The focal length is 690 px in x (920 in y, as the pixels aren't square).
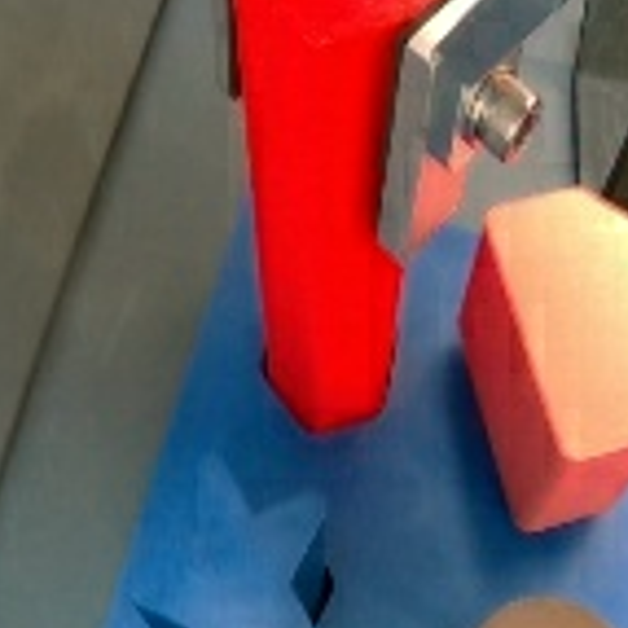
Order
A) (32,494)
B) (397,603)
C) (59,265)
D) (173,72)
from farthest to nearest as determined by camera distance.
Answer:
(173,72) → (59,265) → (32,494) → (397,603)

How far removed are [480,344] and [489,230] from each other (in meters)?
0.03

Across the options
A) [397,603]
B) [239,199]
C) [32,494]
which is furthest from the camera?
[239,199]

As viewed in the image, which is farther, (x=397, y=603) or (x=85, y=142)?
(x=85, y=142)

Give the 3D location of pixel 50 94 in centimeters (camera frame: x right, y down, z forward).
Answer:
(-11.1, -7.0, 28.3)

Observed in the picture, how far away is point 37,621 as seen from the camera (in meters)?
0.23

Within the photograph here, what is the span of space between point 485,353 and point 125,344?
14.9 centimetres

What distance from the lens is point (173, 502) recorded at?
19.7 centimetres

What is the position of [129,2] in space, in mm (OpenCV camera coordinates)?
(-89, -113, 322)

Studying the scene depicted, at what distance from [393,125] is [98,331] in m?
0.19

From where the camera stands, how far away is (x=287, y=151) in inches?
5.20

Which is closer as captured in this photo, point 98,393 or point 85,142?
point 98,393

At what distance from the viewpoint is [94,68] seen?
0.30 metres

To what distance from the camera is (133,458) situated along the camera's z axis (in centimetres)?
25.6

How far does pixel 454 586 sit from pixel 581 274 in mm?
70

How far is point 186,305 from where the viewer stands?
11.04 inches

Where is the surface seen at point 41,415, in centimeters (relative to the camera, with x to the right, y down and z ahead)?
(-10.5, 2.9, 26.2)

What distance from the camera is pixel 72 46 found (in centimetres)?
29.4

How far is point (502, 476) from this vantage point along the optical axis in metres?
0.19

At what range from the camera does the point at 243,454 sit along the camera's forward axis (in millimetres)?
202

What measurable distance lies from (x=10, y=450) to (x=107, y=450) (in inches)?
1.45
